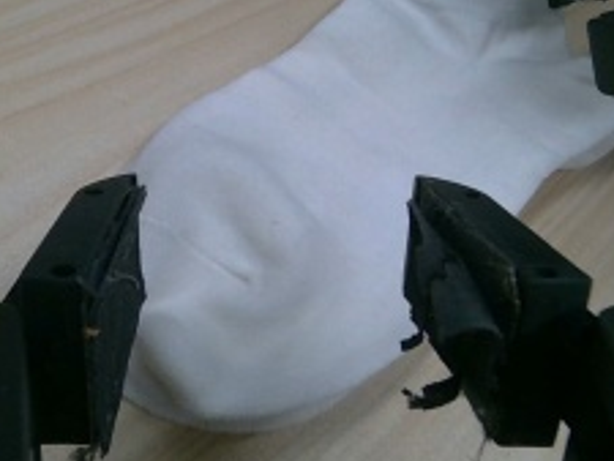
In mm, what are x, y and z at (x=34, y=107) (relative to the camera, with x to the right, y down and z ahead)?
(-72, -33, 147)

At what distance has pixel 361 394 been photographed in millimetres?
139

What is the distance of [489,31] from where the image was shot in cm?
20.6

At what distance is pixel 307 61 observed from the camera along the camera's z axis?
0.579 feet

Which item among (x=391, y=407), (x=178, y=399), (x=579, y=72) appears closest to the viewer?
(x=178, y=399)

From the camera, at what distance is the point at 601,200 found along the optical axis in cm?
19.5

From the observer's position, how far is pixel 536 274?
72 millimetres

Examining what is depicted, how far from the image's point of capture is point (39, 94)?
0.150 metres

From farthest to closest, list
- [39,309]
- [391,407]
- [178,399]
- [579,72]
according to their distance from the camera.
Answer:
[579,72], [391,407], [178,399], [39,309]

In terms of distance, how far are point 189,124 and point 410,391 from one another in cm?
8.5

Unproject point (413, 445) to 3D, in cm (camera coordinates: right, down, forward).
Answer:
(2.3, 4.7, 13.7)

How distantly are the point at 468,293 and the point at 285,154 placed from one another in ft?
0.277

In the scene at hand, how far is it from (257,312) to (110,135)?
0.068m

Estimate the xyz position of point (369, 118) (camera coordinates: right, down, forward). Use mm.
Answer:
(17, -32, 171)

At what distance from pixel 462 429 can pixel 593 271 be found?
0.067m

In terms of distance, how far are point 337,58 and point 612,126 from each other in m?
0.091

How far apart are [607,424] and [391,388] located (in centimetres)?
7.7

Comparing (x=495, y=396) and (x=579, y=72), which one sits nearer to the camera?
(x=495, y=396)

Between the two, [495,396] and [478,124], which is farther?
[478,124]

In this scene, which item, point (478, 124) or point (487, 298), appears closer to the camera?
point (487, 298)

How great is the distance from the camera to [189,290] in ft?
0.376

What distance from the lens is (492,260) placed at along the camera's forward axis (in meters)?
0.077

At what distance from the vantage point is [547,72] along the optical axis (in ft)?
0.675
